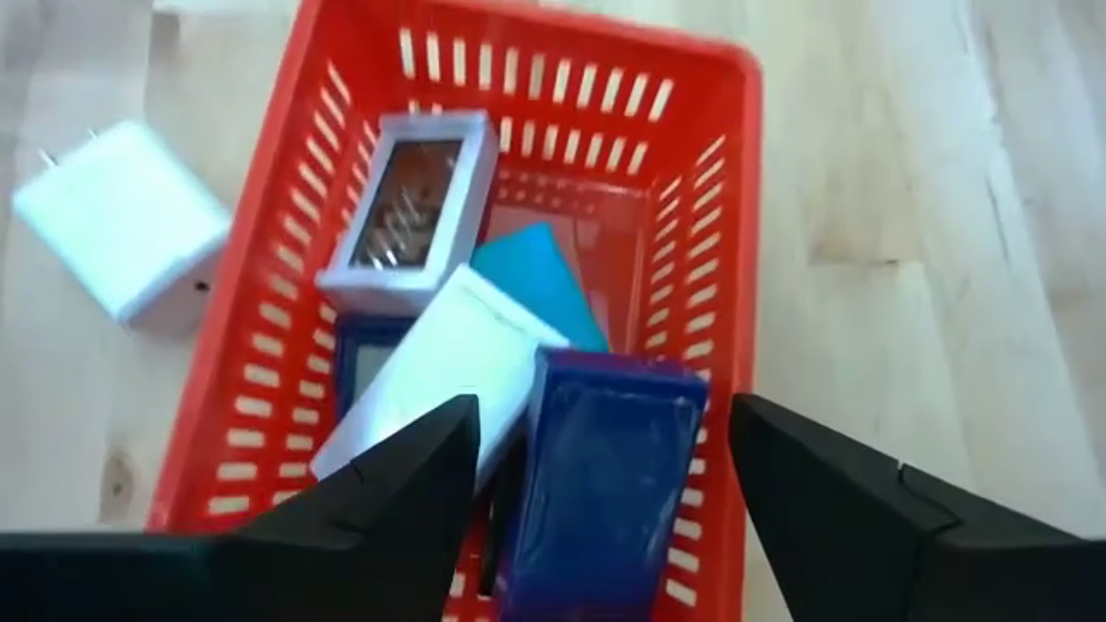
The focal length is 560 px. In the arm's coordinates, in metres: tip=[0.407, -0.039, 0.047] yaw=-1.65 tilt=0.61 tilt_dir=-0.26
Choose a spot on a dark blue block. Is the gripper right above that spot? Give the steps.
Dark blue block: at (595, 467)
Where the gripper would land: (609, 413)
Offset right in the image ≈ -0.002 m
Offset up in the image ≈ -0.010 m
Image right, in the arm's axes = (cos(yaw), sin(yaw)) = (cos(-1.65), sin(-1.65)) = (-0.079, -0.997)
Image up, in the arm's axes = (-sin(yaw), cos(yaw)) = (0.997, -0.079)
Move = offset right × image right + offset up × image up = -0.002 × (-0.079, -0.997) + (-0.010) × (0.997, -0.079) = (-0.010, 0.003) m
Target = tip + move = (0.407, -0.039) + (-0.010, 0.003) = (0.397, -0.036) m
Length of the move = √((-0.010)² + 0.003²) = 0.010 m
Lined up (within 0.02 m)? 0.010 < 0.02, so yes
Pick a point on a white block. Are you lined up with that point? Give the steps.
White block: at (439, 361)
Where the gripper would land: (609, 413)
Offset right in the image ≈ -0.034 m
Offset up in the image ≈ 0.013 m
Image right, in the arm's axes = (cos(yaw), sin(yaw)) = (cos(-1.65), sin(-1.65)) = (-0.079, -0.997)
Image up, in the arm's axes = (-sin(yaw), cos(yaw)) = (0.997, -0.079)
Move = offset right × image right + offset up × image up = -0.034 × (-0.079, -0.997) + 0.013 × (0.997, -0.079) = (0.016, 0.033) m
Target = tip + move = (0.407, -0.039) + (0.016, 0.033) = (0.423, -0.006) m
Length of the move = √(0.016² + 0.033²) = 0.037 m
Lined up (within 0.02 m)? 0.037 ≥ 0.02, so no
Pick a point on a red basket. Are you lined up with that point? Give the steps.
Red basket: at (726, 260)
Where the gripper would land: (609, 413)
Offset right in the image ≈ 0.031 m
Offset up in the image ≈ 0.037 m
Image right, in the arm's axes = (cos(yaw), sin(yaw)) = (cos(-1.65), sin(-1.65)) = (-0.079, -0.997)
Image up, in the arm's axes = (-sin(yaw), cos(yaw)) = (0.997, -0.079)
Move = offset right × image right + offset up × image up = 0.031 × (-0.079, -0.997) + 0.037 × (0.997, -0.079) = (0.034, -0.034) m
Target = tip + move = (0.407, -0.039) + (0.034, -0.034) = (0.441, -0.073) m
Length of the move = √(0.034² + (-0.034)²) = 0.048 m
Lined up (within 0.02 m)? 0.048 ≥ 0.02, so no
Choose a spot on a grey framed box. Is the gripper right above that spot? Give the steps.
Grey framed box: at (412, 206)
Where the gripper would land: (609, 413)
Offset right in the image ≈ -0.046 m
Offset up in the image ≈ 0.058 m
Image right, in the arm's axes = (cos(yaw), sin(yaw)) = (cos(-1.65), sin(-1.65)) = (-0.079, -0.997)
Image up, in the arm's axes = (-sin(yaw), cos(yaw)) = (0.997, -0.079)
Move = offset right × image right + offset up × image up = -0.046 × (-0.079, -0.997) + 0.058 × (0.997, -0.079) = (0.061, 0.041) m
Target = tip + move = (0.407, -0.039) + (0.061, 0.041) = (0.468, 0.002) m
Length of the move = √(0.061² + 0.041²) = 0.073 m
Lined up (within 0.02 m)? 0.073 ≥ 0.02, so no
